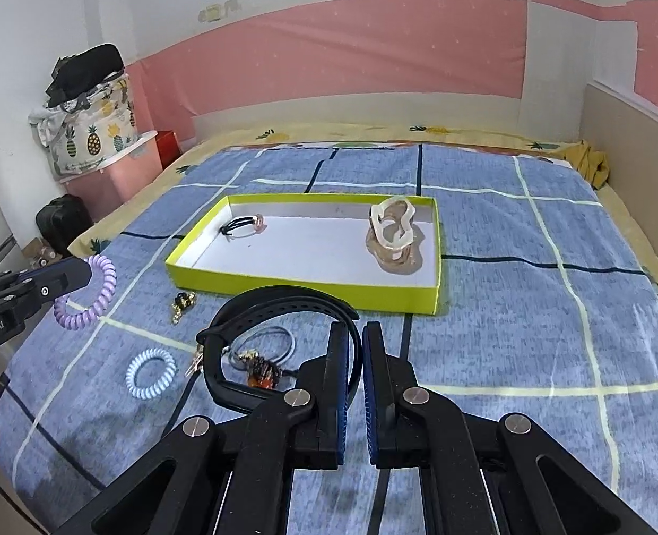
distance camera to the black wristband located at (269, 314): 12.9 cm.
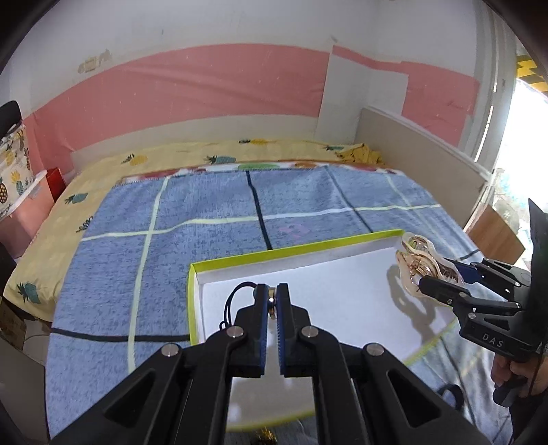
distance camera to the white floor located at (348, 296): 21.1 cm.
